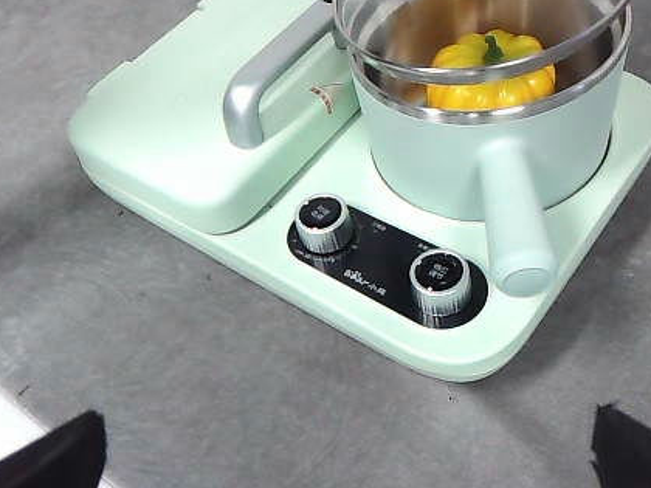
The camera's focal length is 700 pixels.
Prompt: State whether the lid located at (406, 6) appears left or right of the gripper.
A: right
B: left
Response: A

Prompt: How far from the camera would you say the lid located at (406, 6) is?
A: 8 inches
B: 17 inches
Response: B

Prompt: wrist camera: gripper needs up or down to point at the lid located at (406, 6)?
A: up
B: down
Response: A

